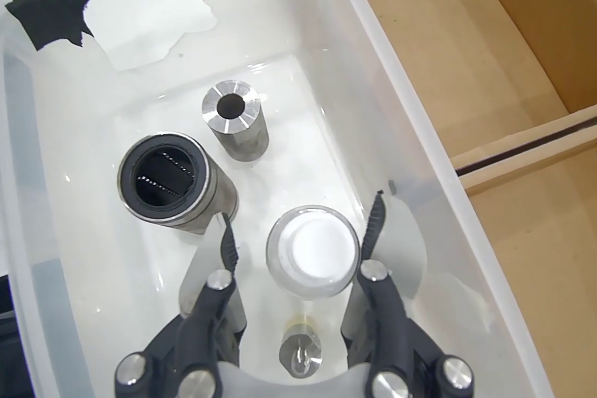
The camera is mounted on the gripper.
Input: Verify: width of the smaller steel bushing > 60 mm? (Y/N)
Output: N
Input: real length of the smaller steel bushing? Answer in mm. Digits only.
Output: 57
Input: So how far away from us is the smaller steel bushing in this picture? Answer in mm. Digits only.
Output: 168
Input: For this image, determine the depth of the large black-bored linear bearing. Answer in mm. Digits only.
Output: 172
